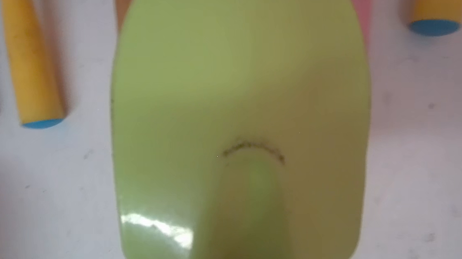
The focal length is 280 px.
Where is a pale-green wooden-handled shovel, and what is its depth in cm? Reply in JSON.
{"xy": [242, 77], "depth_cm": 7.6}
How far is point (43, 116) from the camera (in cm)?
18.6
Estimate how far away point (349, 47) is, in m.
0.08
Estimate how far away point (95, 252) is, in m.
0.20
